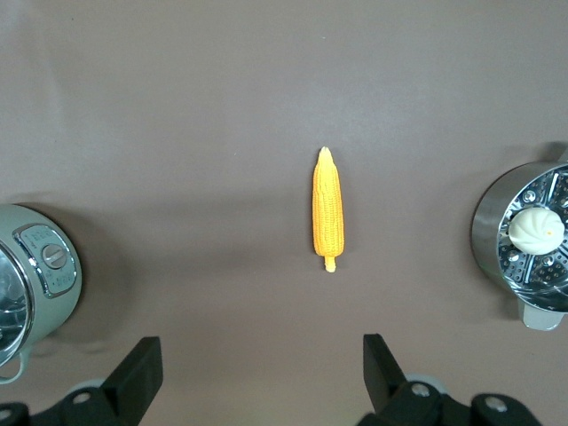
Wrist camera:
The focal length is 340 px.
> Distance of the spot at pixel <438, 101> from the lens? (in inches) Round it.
Approx. 22 in.
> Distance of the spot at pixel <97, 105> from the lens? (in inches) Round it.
Approx. 23 in.
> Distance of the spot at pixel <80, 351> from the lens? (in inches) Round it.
Approx. 26 in.
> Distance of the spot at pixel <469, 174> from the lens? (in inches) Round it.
Approx. 22 in.
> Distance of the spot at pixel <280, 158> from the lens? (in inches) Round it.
Approx. 23 in.
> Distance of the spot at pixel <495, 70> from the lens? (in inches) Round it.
Approx. 21 in.
